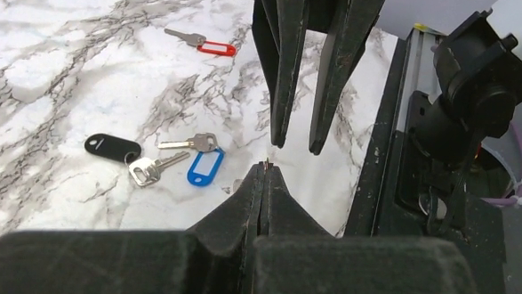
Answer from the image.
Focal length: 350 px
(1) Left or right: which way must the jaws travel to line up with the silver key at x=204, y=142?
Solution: Left
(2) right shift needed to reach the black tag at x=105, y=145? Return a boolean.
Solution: False
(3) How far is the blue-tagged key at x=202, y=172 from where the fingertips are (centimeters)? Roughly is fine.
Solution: 17 centimeters
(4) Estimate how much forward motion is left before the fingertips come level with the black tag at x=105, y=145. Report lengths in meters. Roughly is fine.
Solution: 0.10 meters
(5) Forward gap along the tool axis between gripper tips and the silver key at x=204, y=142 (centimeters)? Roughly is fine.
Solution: 12 centimeters
